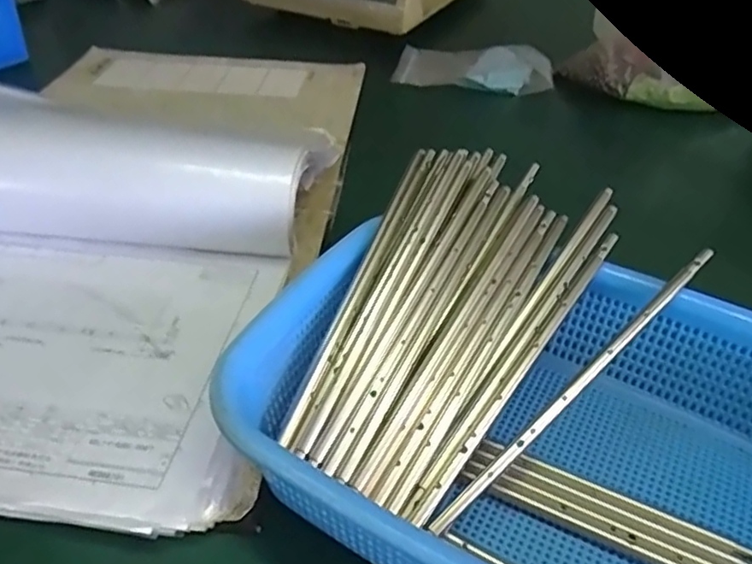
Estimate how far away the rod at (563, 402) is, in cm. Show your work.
Opposite edges: (710, 250), (433, 532)
Actual size ≈ 20.3 cm
Apparent size = √((710 - 433)² + (532 - 250)²) = 395 px
Focal length ≈ 640 px
Depth = focal length · actual size / apparent size = 640 · 20.3 / 395 = 32.9 cm
